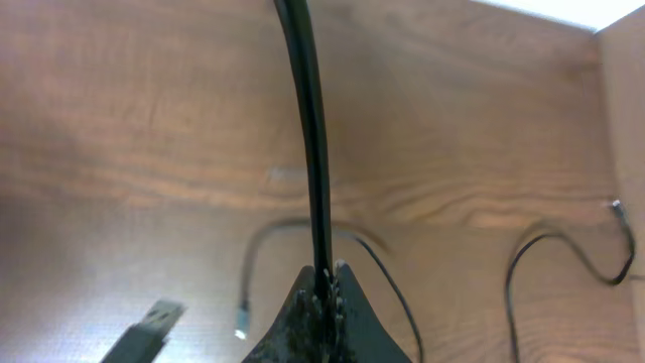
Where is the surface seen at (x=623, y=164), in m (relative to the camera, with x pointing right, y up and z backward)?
(0.474, 0.024, -0.505)

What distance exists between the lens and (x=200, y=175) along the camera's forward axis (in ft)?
1.167

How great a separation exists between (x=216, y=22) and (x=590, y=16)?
0.594m

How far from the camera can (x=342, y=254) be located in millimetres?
377

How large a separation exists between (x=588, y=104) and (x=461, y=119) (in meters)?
0.247

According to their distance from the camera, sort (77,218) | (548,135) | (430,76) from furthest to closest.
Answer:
(548,135) → (430,76) → (77,218)

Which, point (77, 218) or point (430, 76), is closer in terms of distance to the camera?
point (77, 218)

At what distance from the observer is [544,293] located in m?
0.434

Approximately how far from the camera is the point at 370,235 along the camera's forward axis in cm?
39.0

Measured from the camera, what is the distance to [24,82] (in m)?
0.331

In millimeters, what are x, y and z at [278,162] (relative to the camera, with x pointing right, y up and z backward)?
(-47, 20, -380)

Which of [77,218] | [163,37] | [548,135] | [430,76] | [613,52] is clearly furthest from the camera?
[613,52]

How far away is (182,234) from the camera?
1.118ft

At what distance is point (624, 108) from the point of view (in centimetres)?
51.1

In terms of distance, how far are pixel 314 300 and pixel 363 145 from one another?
342 mm

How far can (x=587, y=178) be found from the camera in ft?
1.612

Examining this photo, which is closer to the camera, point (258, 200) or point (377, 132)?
point (258, 200)

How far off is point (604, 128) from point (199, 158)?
614mm

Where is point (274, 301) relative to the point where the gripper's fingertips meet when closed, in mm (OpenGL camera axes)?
(-48, -96, -255)

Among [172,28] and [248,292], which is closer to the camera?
[248,292]

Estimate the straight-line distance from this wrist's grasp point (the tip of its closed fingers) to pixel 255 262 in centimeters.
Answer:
27.3

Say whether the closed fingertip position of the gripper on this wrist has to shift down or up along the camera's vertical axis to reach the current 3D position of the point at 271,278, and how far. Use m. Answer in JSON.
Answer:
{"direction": "down", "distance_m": 0.072}

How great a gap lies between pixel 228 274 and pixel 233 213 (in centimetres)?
6.5

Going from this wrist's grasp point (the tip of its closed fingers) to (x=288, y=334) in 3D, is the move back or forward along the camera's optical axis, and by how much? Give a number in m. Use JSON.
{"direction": "back", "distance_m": 0.034}

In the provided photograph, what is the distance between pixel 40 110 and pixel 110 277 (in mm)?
185

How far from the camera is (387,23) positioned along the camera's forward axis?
0.454 m

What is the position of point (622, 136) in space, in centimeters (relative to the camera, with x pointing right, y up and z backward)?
(47.6, 6.8, -51.0)
